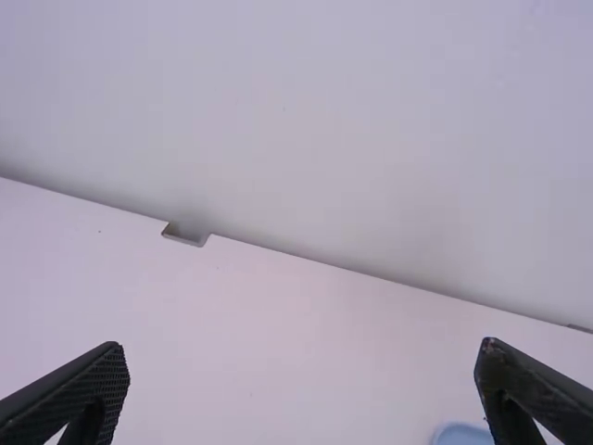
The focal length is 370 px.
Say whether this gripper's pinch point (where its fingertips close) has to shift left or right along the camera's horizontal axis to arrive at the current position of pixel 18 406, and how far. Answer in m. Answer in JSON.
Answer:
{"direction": "left", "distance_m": 0.049}

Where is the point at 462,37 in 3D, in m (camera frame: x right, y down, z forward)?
(0.152, -0.174, 0.331)

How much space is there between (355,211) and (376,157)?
0.085m

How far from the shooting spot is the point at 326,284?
49.6cm

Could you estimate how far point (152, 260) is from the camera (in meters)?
0.483

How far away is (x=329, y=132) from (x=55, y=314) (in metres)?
0.373

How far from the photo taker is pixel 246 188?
49.7 cm

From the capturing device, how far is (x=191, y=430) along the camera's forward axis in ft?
1.113

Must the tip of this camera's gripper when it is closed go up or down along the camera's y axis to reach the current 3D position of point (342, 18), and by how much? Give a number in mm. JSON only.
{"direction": "up", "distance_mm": 233}

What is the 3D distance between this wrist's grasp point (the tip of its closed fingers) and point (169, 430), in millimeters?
312

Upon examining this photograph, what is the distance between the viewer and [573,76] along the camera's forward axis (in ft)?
1.089

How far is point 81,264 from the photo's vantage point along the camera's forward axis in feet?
1.513

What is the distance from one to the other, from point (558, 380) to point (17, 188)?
26.81 inches

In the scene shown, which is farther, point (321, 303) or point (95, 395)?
point (321, 303)

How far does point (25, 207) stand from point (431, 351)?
592 millimetres

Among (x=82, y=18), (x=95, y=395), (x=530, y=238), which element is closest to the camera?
(x=95, y=395)

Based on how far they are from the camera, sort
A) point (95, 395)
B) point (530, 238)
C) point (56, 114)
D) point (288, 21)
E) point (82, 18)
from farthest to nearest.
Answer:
point (56, 114), point (530, 238), point (82, 18), point (288, 21), point (95, 395)

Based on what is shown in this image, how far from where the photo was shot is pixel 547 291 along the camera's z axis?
49.3cm

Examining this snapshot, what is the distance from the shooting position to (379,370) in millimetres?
412

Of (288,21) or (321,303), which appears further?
(321,303)

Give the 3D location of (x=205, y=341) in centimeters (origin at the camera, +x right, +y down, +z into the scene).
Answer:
(-10.4, 12.9, 40.8)

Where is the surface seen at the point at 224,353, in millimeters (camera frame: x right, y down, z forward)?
(-81, 140, 401)

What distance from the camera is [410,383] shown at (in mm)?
406

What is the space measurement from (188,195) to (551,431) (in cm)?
51.2

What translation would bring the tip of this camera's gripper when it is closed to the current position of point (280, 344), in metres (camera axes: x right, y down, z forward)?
(-0.021, 0.101, 0.324)

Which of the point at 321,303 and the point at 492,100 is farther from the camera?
the point at 321,303

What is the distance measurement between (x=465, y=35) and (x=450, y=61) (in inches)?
0.95
